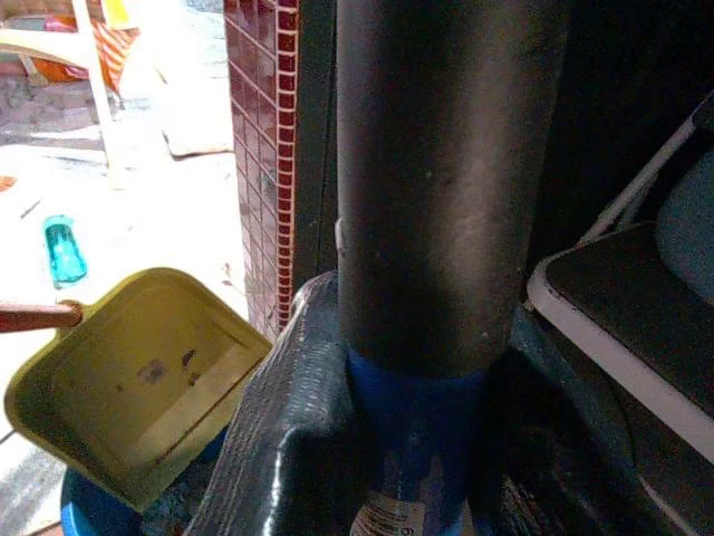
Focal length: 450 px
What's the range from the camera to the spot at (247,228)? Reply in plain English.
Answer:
From the lens, the spot at (247,228) is about 73.4 centimetres away.
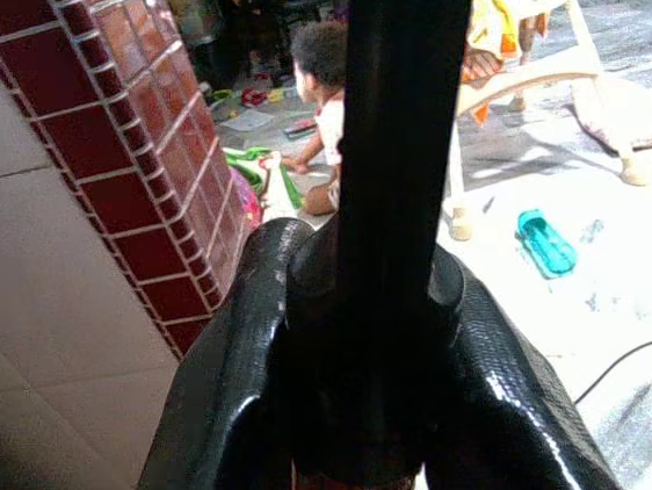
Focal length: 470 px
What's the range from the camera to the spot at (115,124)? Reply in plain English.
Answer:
From the lens, the spot at (115,124) is about 32.0 centimetres away.
